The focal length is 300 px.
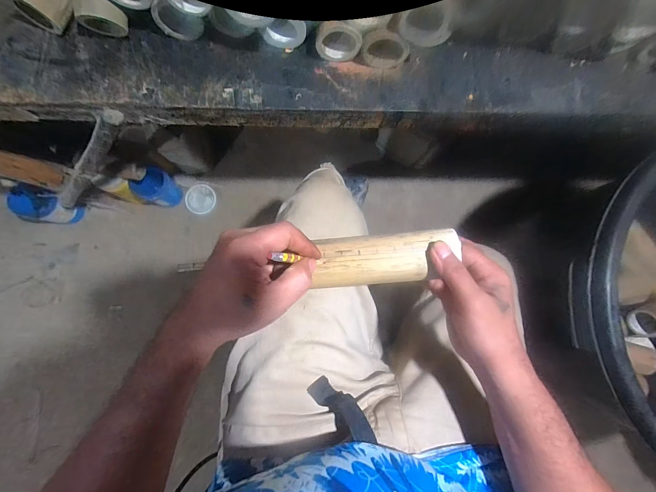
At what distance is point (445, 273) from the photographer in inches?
10.71

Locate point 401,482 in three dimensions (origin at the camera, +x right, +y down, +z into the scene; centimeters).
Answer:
(6.1, 19.4, 24.6)

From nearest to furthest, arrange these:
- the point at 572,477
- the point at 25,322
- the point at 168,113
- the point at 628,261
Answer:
the point at 572,477
the point at 168,113
the point at 628,261
the point at 25,322

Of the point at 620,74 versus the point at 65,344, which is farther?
the point at 65,344

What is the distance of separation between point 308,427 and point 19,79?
1.734 feet

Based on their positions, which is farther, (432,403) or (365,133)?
(365,133)

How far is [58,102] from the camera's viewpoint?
0.368 metres

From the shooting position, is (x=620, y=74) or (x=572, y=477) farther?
(x=620, y=74)

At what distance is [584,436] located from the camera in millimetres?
957

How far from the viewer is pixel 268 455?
31.1 centimetres

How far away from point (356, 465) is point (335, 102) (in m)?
0.385

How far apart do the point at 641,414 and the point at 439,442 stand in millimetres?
251

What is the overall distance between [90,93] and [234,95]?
0.171 m

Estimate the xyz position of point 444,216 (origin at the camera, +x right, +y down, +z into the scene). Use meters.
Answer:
(0.351, -0.088, 0.906)

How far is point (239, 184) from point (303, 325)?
2.194 feet

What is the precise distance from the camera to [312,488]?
8.55 inches

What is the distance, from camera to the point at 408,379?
0.368 m

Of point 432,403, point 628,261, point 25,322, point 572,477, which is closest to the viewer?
point 572,477

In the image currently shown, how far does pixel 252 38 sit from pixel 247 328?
35.6cm

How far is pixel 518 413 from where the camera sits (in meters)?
0.258

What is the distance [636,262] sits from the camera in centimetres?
65.8

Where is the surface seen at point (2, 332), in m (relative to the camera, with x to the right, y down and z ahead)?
(-0.874, 0.232, 0.805)

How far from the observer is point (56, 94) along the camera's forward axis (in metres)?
0.364
